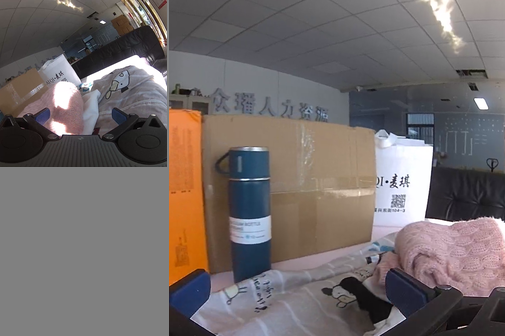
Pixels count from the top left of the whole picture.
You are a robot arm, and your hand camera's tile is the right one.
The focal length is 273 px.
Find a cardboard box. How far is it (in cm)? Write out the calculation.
Position in the image: (316, 187)
Edges: (287, 118), (293, 258)
Size in the image = √((293 - 287)² + (258 - 118)²) = 140 px
Actual size ≈ 27.9 cm
Depth = focal length · actual size / size in the image = 273 · 27.9 / 140 = 54.4 cm
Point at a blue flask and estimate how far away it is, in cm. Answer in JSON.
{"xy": [249, 212], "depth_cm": 40.0}
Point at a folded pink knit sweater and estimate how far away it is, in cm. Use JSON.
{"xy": [458, 249], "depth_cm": 29.2}
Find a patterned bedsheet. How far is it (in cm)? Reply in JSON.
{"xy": [297, 299], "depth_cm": 33.1}
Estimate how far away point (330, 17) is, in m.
2.644
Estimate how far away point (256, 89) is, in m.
4.460
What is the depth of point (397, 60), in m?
3.830
